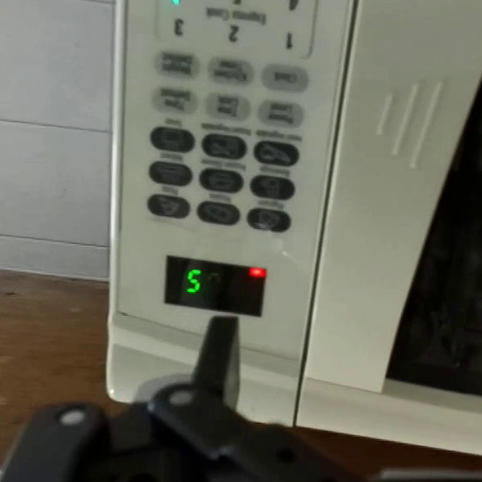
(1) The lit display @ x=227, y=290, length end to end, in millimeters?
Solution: I'd put the lit display @ x=227, y=290 at 34 mm.
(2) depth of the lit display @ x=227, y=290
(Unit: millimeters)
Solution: Around 208 mm.
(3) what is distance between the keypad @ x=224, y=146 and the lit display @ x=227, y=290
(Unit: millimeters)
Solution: ~49 mm
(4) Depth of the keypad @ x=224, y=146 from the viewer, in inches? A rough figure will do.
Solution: Approximately 8 in.
